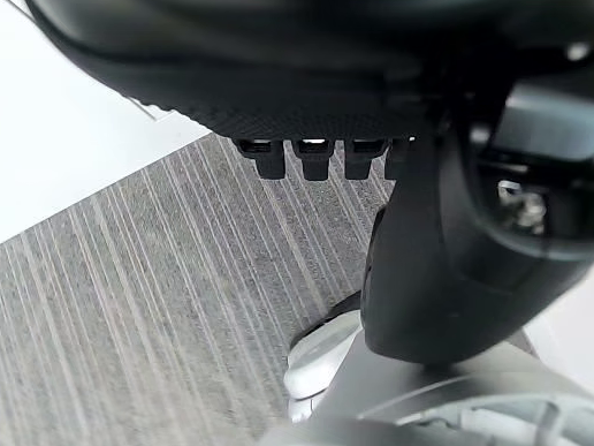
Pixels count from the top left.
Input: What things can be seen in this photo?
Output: There are black, grey and white mechanical parts, a grey streaked surface and a plain white area.
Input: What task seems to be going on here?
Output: No clear task is visible.
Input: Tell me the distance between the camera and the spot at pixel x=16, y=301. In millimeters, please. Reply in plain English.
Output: The spot at pixel x=16, y=301 has a depth from the camera of 683 millimetres.
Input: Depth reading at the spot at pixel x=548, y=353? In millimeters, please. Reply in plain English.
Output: The distance between the lens and the spot at pixel x=548, y=353 is 451 millimetres.
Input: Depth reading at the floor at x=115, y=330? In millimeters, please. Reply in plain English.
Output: From the look of it, the floor at x=115, y=330 is 636 millimetres from the camera.
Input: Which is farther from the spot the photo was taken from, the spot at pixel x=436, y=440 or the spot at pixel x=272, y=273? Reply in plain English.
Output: Of the spot at pixel x=436, y=440 and the spot at pixel x=272, y=273, the more remote from the camera is the spot at pixel x=272, y=273.
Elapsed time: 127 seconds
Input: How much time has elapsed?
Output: 127 seconds
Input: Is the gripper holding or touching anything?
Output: I can't see it clearly holding or touching any object.
